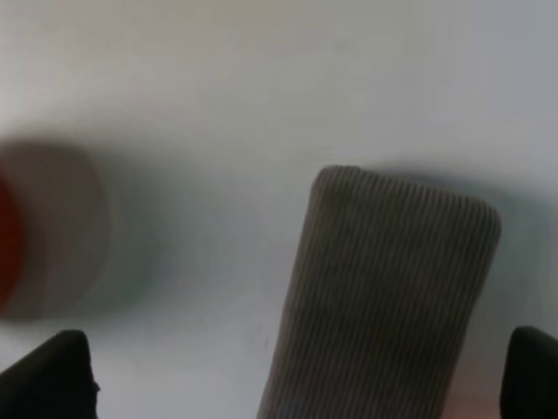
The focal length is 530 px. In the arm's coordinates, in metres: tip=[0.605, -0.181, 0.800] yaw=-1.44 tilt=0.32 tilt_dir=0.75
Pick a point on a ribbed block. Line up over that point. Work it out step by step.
Ribbed block: at (392, 288)
Spot straight below the gripper: (319, 262)
Error right in the picture ≈ 0.024 m
Error up in the picture ≈ 0.002 m
Picture right, in the arm's axes = (cos(yaw), sin(yaw)) = (cos(-1.44), sin(-1.44)) = (0.130, -0.991)
Picture up, in the arm's axes = (-sin(yaw), cos(yaw)) = (0.991, 0.130)
Move = error right * picture right + error up * picture up = 0.024 * (0.130, -0.991) + 0.002 * (0.991, 0.130) = (0.005, -0.024) m
Goal = tip + move = (0.605, -0.181) + (0.005, -0.024) = (0.610, -0.205) m
Length of the move = sqrt(0.005^2 + (-0.024)^2) = 0.025 m
Already lined up (within 0.02 m)? 0.025 >= 0.02, so no
